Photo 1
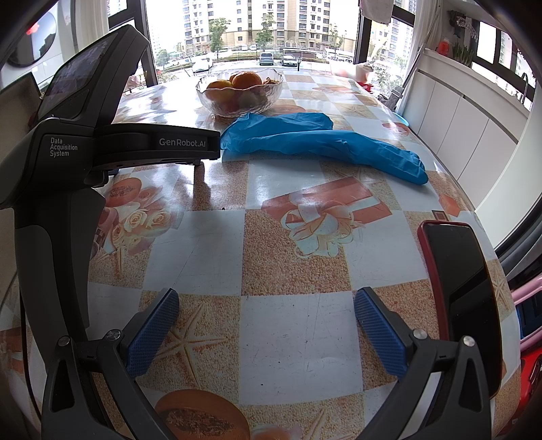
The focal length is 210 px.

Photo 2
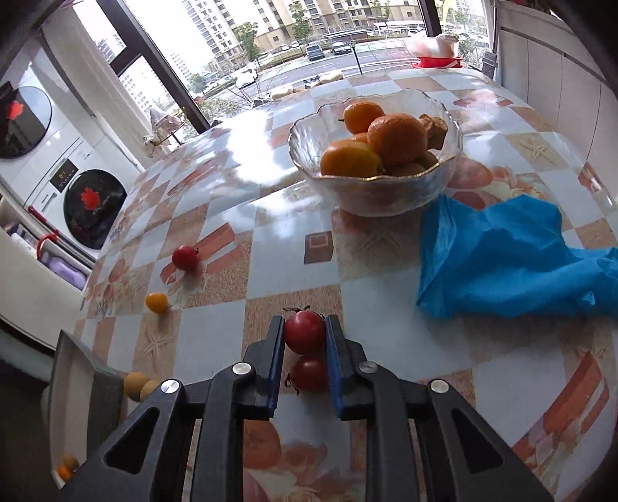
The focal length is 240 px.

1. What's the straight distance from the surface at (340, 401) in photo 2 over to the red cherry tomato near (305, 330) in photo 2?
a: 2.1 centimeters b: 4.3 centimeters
b
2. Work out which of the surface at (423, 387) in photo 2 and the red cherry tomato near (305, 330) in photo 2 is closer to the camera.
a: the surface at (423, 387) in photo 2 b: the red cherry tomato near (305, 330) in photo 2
a
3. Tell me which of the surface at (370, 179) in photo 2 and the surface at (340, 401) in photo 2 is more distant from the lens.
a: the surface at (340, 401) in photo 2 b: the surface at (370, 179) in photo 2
b
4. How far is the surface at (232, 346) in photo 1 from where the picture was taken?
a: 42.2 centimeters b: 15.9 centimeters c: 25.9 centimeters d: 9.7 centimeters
d
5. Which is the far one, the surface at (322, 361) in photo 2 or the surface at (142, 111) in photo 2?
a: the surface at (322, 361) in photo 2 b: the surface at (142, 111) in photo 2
b
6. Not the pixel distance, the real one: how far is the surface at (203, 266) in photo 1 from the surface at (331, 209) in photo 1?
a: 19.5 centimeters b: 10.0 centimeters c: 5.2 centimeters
b
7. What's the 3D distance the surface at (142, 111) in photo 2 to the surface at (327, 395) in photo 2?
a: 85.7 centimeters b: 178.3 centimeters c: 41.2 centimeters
b
